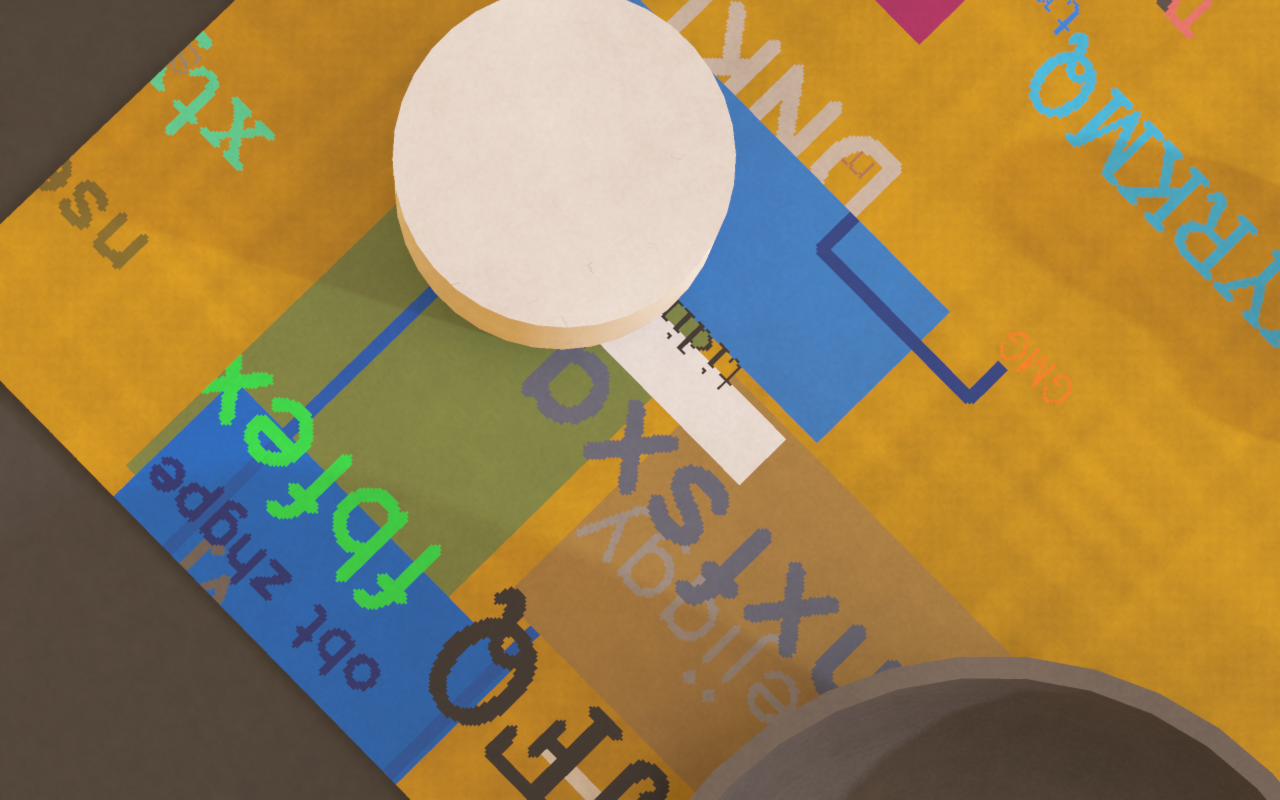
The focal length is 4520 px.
### Give me the depth of the spot at pixel (590, 14). Report lengths in millimeters. A rough figure will do.
641 mm

### please estimate depth for the cylinder at (562, 169)
Report lengths in millimeters. A rough figure will do.
639 mm

### Estimate the distance from the camera to the spot at pixel (497, 39). Report lengths in millimeters. A rough figure will do.
640 mm

### Roughly how far is the cylinder at (562, 169) from the spot at pixel (573, 257) in the actual scene (millimeters)? A rough figure will do.
13 mm

### How far does the camera sit from the spot at pixel (573, 257) (millimeters)? A rough figure will do.
638 mm

